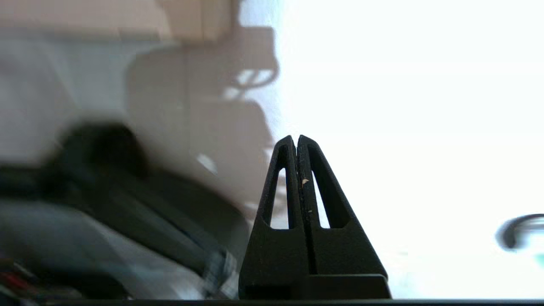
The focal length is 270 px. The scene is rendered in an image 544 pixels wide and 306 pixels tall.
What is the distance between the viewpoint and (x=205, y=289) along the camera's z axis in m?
0.339

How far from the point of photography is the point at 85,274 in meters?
0.319

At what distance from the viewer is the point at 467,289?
1.976 feet

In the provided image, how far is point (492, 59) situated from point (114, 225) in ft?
1.780

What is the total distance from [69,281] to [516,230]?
29.02 inches

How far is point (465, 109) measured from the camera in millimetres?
428

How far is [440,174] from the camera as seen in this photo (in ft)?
1.581

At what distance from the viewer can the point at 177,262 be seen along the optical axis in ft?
1.045

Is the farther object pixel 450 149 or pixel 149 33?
pixel 450 149

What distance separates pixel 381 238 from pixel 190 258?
1.308 feet

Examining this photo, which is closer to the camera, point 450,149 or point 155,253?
point 155,253

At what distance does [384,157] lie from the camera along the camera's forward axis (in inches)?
18.88

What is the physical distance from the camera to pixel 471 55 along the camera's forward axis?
1.284ft

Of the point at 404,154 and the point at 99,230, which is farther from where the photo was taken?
the point at 404,154

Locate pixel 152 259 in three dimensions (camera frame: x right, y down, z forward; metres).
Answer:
(-0.137, 0.117, 0.308)

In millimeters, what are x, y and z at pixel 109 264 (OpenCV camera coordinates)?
(-186, 124, 309)

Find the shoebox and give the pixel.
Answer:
(199, 19)

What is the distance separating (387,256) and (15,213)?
61.5cm
